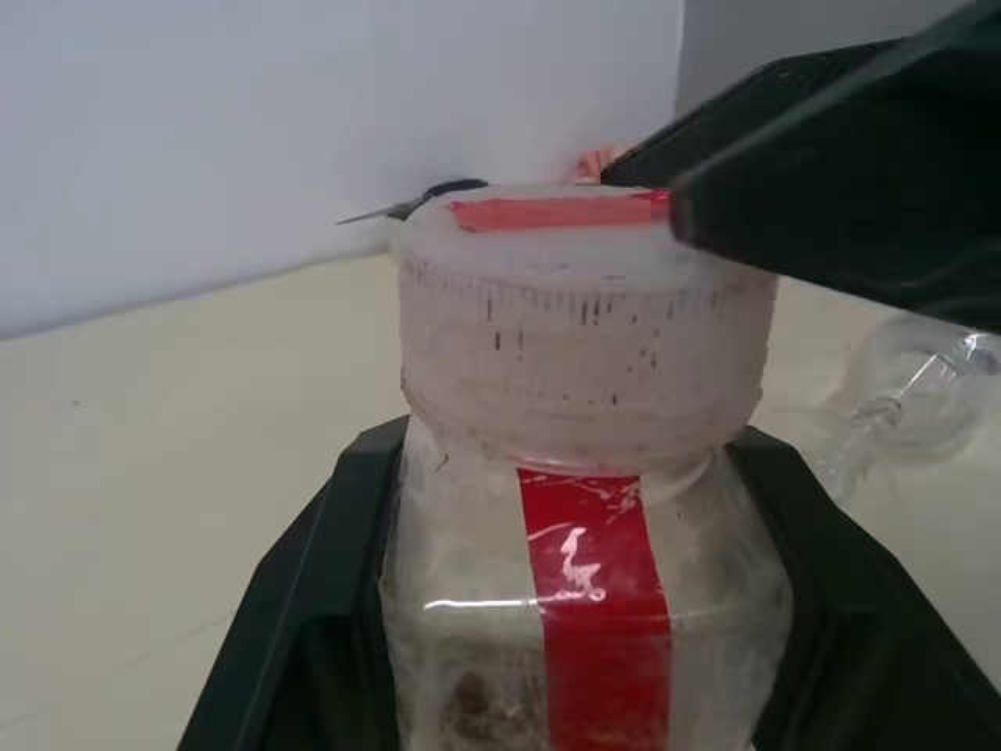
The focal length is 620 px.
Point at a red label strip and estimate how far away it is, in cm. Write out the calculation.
Location: (595, 587)
Opposite edges: (540, 616), (665, 601)
Apparent span = sqrt((665 - 540)^2 + (616 - 601)^2) = 126 px
True span: about 1.2 cm
Depth = focal length * true span / apparent span = 620 * 1.2 / 126 = 5.9 cm
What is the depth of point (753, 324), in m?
0.06
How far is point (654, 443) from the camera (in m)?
0.06
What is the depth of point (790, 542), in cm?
6.3
